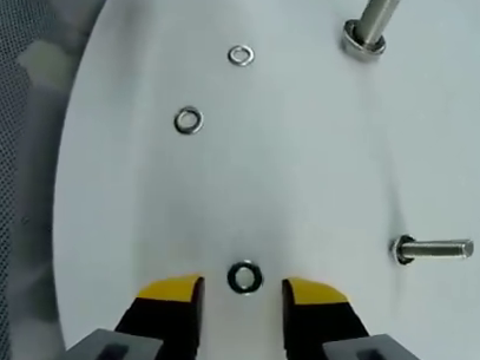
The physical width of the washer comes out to 0.8 inches.
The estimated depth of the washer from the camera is 5.1 inches.
